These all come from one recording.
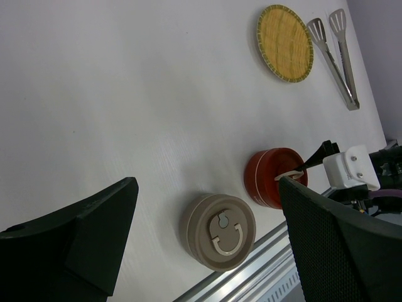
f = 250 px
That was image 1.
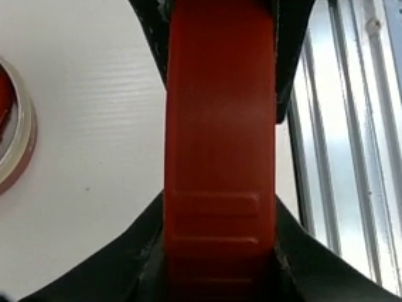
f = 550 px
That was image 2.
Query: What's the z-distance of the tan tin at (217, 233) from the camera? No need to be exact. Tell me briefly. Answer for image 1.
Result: 15 inches from the camera.
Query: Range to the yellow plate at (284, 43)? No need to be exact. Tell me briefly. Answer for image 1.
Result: The yellow plate at (284, 43) sits about 22 inches away.
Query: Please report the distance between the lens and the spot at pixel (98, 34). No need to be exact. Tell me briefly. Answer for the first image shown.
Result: Roughly 15 inches.
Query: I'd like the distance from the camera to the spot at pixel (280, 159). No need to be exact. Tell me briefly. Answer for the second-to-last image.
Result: 18 inches from the camera.
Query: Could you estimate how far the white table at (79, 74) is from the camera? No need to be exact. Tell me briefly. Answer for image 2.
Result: Maybe 17 inches.
